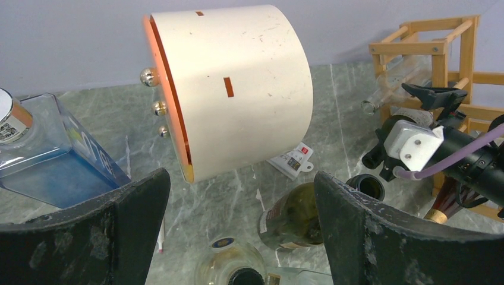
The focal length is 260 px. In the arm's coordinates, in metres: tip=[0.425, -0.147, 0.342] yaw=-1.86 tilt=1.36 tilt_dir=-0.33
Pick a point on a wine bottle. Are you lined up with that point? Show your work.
Wine bottle: pixel (289, 225)
Going straight down, the gripper lands at: (212, 238)
Offset right in the image ≈ 0.079 m
Offset up in the image ≈ -0.003 m
Image right, in the arm's axes = (cos(yaw), sin(yaw)) = (cos(-1.86), sin(-1.86)) = (-0.285, -0.958)
Image up, in the arm's axes = (-sin(yaw), cos(yaw)) = (0.958, -0.285)
Move = offset right * image right + offset up * image up = 0.079 * (-0.285, -0.958) + (-0.003) * (0.958, -0.285) = (-0.025, -0.075) m
New position = tip + move = (0.425, -0.147) + (-0.025, -0.075) = (0.400, -0.222) m
Length of the move = sqrt((-0.025)^2 + (-0.075)^2) = 0.079 m
Lined up (within 0.02 m)? 0.079 >= 0.02, so no
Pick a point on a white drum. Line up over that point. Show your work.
White drum: pixel (232, 70)
Going straight down, the gripper lands at: (212, 238)
Offset right in the image ≈ -0.003 m
Offset up in the image ≈ 0.148 m
Image right, in the arm's axes = (cos(yaw), sin(yaw)) = (cos(-1.86), sin(-1.86)) = (-0.285, -0.958)
Image up, in the arm's axes = (-sin(yaw), cos(yaw)) = (0.958, -0.285)
Move = offset right * image right + offset up * image up = -0.003 * (-0.285, -0.958) + 0.148 * (0.958, -0.285) = (0.143, -0.039) m
New position = tip + move = (0.425, -0.147) + (0.143, -0.039) = (0.568, -0.186) m
Length of the move = sqrt(0.143^2 + (-0.039)^2) = 0.148 m
Lined up before the move (within 0.02 m)? 0.148 >= 0.02, so no
